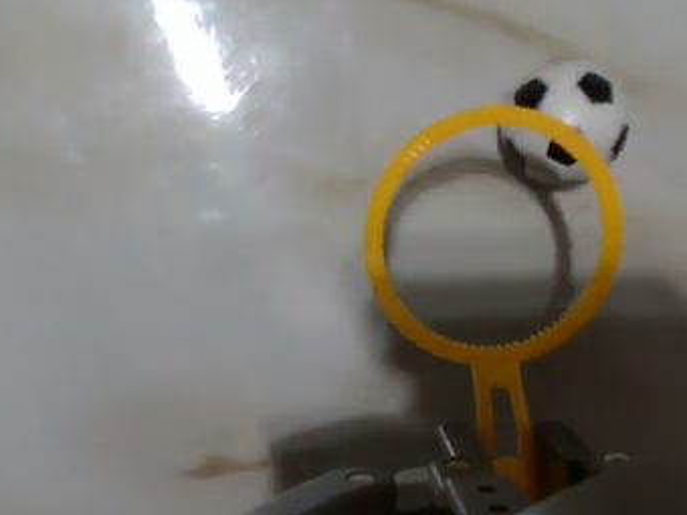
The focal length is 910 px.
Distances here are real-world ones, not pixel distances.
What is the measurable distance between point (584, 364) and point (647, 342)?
21 mm

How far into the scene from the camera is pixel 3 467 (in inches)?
11.25

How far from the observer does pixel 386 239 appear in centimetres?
28.5

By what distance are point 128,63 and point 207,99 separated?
26mm

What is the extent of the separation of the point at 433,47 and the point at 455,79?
0.040 feet

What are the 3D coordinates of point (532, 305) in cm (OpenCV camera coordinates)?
(6.0, 1.5, 28.9)

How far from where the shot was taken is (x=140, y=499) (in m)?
0.288

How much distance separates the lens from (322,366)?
0.287m

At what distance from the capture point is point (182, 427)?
287 mm

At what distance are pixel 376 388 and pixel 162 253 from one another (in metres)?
0.079

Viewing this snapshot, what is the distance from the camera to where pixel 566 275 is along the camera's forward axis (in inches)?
11.34

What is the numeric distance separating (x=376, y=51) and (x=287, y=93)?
0.100ft

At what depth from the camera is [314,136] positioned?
0.282 m

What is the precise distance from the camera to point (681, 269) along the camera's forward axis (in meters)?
0.290

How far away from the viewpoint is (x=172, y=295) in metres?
0.284

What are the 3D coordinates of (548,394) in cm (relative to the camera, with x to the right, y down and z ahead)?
(6.5, 4.4, 29.1)

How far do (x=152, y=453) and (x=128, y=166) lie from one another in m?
0.090

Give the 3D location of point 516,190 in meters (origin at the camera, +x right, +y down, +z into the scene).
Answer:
(0.054, -0.021, 0.285)
